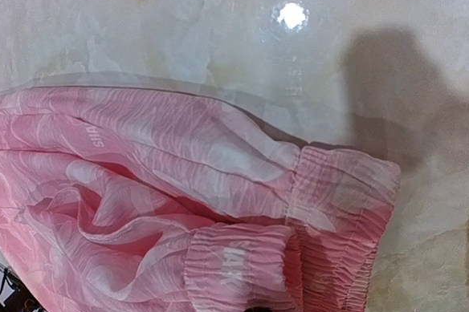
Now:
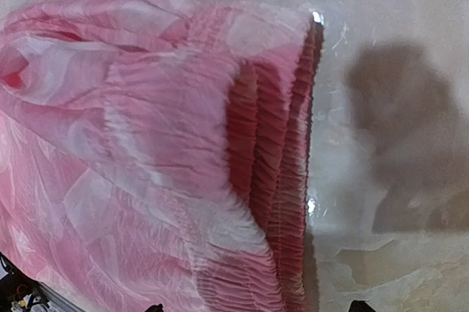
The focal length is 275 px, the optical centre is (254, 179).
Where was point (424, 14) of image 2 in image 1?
[340, 28]
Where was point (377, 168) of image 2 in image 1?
hidden
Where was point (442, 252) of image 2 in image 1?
[390, 244]
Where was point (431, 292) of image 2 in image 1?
[387, 281]
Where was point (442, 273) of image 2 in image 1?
[394, 263]
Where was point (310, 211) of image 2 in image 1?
hidden
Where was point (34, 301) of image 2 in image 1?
out of view
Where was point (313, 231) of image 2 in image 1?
hidden
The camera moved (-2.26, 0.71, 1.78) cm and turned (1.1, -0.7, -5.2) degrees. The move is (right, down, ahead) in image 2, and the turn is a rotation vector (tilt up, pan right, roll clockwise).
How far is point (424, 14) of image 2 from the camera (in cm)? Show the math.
In image 1: (340, 28)
Lens distortion: too large to triangulate
Depth ≈ 7.4 cm
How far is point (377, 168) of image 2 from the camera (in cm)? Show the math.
In image 1: hidden, so can't triangulate
Depth ≈ 10.4 cm
